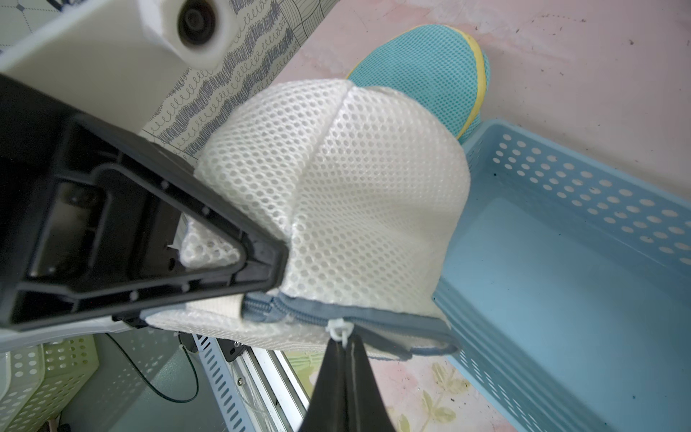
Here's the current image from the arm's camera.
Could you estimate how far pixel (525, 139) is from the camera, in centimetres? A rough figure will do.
25 centimetres.
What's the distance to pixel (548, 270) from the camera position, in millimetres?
272 millimetres.
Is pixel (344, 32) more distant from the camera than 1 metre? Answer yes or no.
No.
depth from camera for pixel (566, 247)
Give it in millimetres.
271 millimetres.
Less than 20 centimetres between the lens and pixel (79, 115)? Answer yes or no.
Yes.
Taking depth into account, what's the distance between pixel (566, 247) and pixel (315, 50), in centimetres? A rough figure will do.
52 centimetres.
